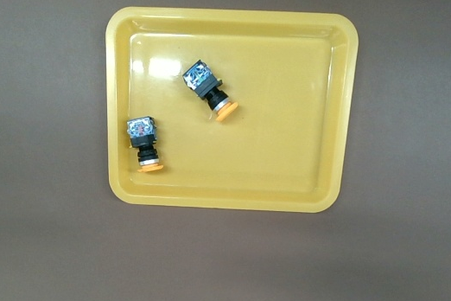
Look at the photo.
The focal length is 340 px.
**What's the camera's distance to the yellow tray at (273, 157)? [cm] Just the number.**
50.0

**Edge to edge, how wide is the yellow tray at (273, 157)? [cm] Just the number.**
33.5

